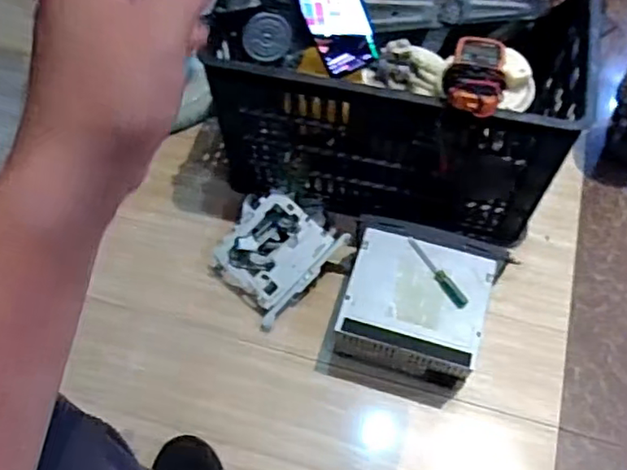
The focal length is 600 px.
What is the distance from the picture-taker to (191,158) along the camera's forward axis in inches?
42.44

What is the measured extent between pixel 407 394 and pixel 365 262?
0.195 m

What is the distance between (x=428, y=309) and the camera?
77.7cm

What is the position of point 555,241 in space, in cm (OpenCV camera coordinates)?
(39.0, 1.0, 96.3)

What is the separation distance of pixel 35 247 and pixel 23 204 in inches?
0.72

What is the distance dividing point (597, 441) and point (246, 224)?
0.580 meters

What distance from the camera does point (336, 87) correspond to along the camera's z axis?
0.790 metres

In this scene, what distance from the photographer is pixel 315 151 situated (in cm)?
88.6

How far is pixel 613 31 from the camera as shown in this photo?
1.256 m

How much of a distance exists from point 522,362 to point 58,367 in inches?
28.13

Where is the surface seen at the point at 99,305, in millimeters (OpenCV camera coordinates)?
(-348, 115, 993)

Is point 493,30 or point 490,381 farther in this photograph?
point 493,30

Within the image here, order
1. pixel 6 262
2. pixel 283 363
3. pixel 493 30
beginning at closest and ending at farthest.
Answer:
pixel 6 262
pixel 283 363
pixel 493 30

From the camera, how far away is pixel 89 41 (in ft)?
0.775

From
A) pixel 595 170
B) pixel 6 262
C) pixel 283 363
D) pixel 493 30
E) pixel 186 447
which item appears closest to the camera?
pixel 6 262

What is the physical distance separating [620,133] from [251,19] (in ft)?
2.203

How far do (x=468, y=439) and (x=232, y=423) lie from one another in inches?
12.36

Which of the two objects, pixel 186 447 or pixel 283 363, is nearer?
pixel 186 447

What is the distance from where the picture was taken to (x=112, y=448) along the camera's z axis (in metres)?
0.379

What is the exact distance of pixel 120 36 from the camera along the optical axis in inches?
9.47

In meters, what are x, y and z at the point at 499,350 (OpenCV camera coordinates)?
(0.266, 0.166, 0.852)

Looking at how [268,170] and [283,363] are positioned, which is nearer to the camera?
[283,363]

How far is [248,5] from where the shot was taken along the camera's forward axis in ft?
2.584
